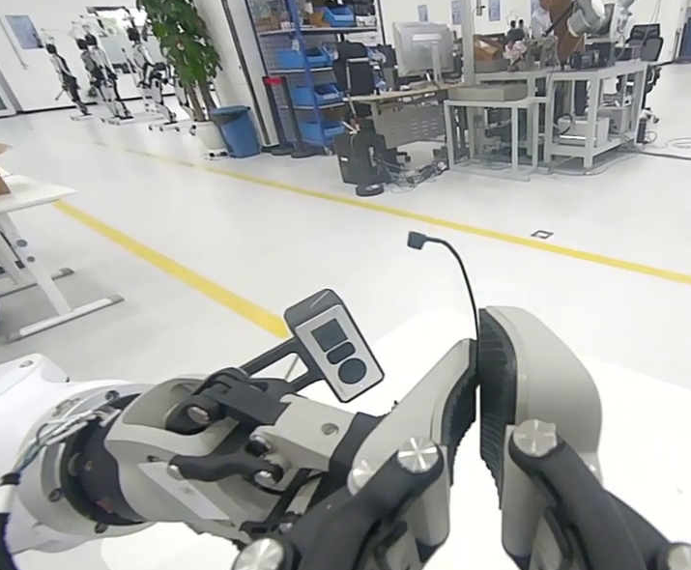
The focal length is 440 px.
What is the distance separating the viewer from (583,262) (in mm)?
2234

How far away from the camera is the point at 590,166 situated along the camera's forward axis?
140.98 inches

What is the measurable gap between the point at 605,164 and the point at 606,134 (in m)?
0.27

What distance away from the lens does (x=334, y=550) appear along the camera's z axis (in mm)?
66

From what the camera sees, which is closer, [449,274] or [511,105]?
[449,274]

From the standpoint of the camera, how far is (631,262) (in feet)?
6.92

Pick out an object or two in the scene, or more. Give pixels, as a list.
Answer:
- zip tie [418, 241]

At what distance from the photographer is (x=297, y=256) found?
303.9cm

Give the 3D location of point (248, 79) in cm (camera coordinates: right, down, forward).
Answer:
(-91.4, -218.2, 548.2)

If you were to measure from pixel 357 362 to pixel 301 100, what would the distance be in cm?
544.5

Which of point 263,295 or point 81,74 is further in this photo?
point 81,74

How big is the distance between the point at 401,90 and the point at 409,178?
0.85 meters

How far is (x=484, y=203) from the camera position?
333.6cm

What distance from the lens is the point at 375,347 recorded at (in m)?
0.77

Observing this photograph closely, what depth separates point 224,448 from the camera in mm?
187

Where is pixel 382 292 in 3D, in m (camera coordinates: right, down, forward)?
(0.220, 0.047, 2.399)

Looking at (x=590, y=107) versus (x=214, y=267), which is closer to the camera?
(x=214, y=267)

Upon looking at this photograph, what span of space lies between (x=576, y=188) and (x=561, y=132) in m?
0.85
